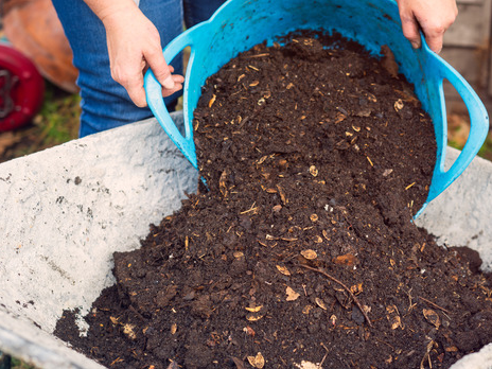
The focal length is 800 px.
direct distance the tub handle at x=474, y=132–the blue plastic tub at x=322, y=16: 0.29 meters
the blue plastic tub depth: 1.07 meters
the tub handle at x=474, y=132 depth value: 0.90 meters
the point at x=201, y=248 observed depth: 0.91 meters
depth of the point at x=402, y=229: 0.94 meters
measured distance the point at x=370, y=239 to the point at x=201, y=248: 0.19 meters
distance from camera to the point at x=370, y=239: 0.92 meters
